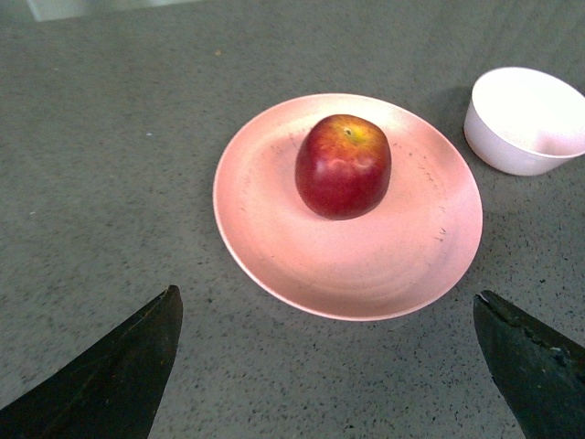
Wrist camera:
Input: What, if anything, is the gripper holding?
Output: The gripper is not holding anything.
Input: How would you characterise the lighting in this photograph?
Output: The scene is lit well enough for the objects to be seen clearly.
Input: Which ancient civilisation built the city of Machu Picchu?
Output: The Inca civilisation
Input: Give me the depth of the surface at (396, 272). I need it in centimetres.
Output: Its depth is about 29.7 centimeters.
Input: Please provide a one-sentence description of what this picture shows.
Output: A round, dark red fruit resembling an apple or plum rests on a pink plate on a dark speckled surface, with a white bowl or cup nearby and two black gripper fingers at the lower edges.
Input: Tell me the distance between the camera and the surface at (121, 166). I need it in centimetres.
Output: It's about 34.6 centimeters away.
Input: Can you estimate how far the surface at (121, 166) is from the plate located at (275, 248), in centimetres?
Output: Around 17.2 centimeters, point to point.
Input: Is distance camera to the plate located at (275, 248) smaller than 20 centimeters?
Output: No.
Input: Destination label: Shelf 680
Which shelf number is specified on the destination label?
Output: The destination label specifies shelf 680.
